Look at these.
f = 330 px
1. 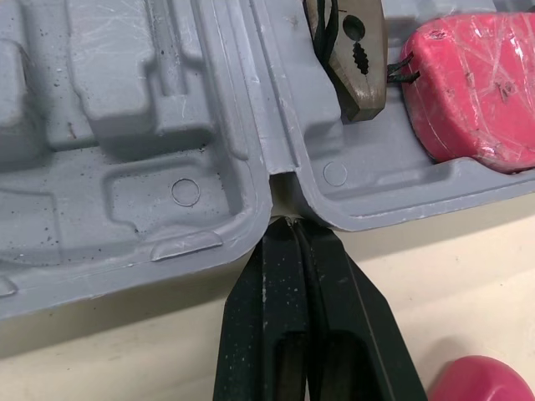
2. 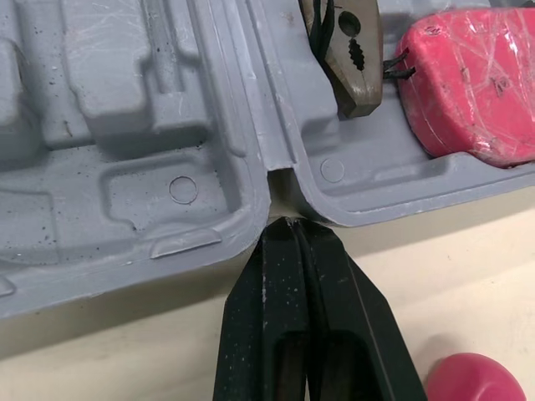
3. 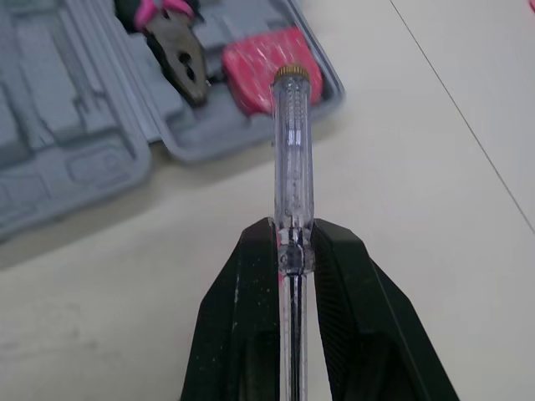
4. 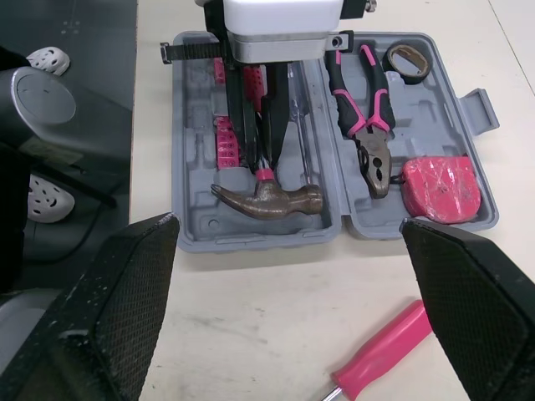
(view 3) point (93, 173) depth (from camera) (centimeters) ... 16.5
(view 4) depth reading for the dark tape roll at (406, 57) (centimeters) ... 31.4
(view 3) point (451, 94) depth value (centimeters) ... 26.2
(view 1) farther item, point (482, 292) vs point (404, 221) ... point (482, 292)
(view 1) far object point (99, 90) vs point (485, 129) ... point (485, 129)
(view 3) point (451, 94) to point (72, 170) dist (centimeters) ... 27.5
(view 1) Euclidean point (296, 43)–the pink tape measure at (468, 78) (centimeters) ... 5.7
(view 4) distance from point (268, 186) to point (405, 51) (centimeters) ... 21.3
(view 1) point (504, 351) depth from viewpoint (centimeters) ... 10.9
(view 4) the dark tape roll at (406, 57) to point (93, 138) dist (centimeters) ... 34.8
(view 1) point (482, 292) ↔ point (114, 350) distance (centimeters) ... 11.8
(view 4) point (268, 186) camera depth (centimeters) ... 21.9
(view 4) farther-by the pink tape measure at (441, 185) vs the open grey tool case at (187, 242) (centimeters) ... 3.4
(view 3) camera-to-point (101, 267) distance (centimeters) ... 16.5
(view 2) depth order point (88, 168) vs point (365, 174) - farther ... point (365, 174)
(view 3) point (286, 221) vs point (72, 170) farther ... point (72, 170)
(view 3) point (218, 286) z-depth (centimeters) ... 6.8
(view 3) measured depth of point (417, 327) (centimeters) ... 6.1
